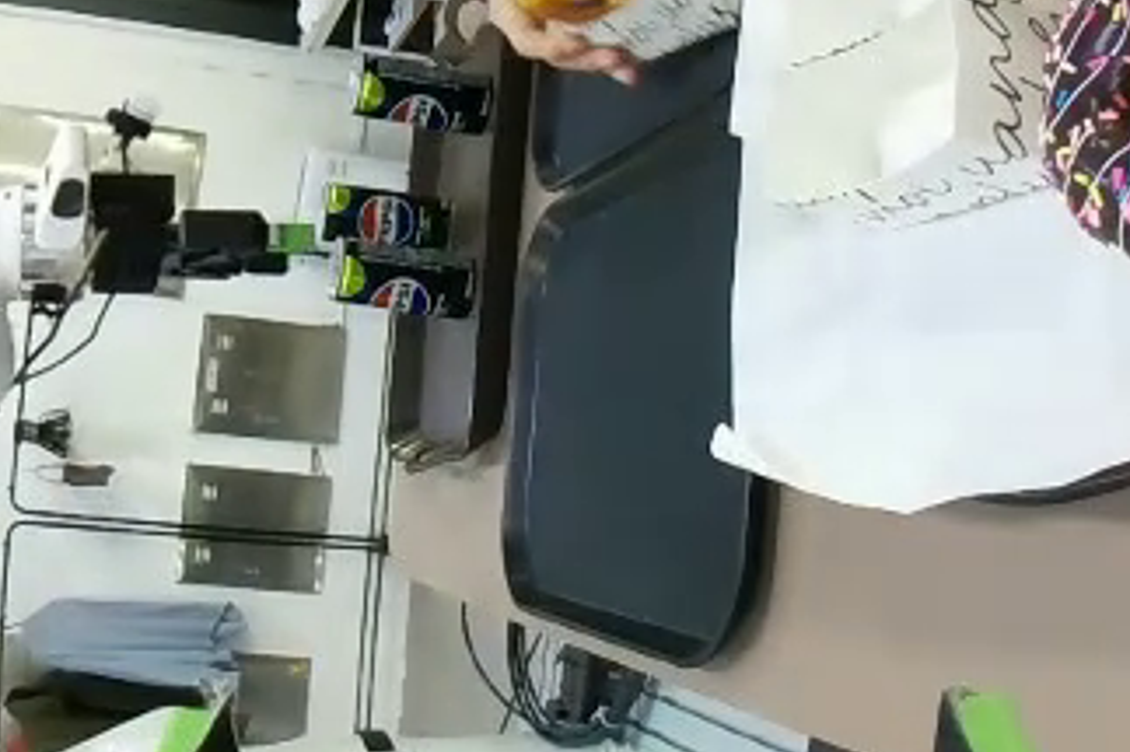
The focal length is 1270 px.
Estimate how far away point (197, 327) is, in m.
4.073
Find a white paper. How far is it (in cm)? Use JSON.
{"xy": [984, 351], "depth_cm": 39.2}
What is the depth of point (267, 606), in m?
4.090
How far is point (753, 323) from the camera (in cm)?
48.2
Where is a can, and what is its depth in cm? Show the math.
Location: (372, 218)
Endpoints: (324, 211), (449, 227)
Apparent size = √((449 - 324)² + (227 - 211)²) = 126 px
Actual size ≈ 11.0 cm
Distance from the camera = focal length × actual size / apparent size = 1270 × 11.0 / 126 = 110.9 cm
